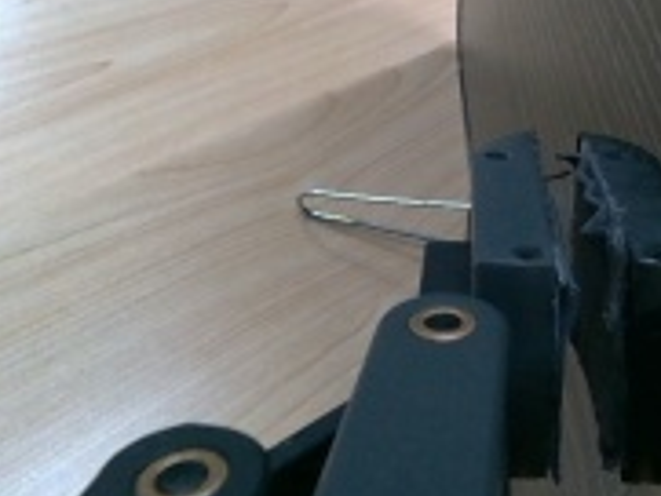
### Guess how far point 202,71 is from the lens. Reply in plain English.
I'd estimate 35 centimeters.

### What depth would a depth sensor at the camera report for point 283,432? Reply in plain English.
Looks like 26 centimeters.

### Find the depth of point 396,275. Reply in plain English.
31 centimeters or so.

### Can you measure point 180,89 to point 250,187? Reply in plain English.
I'd say 6 centimeters.

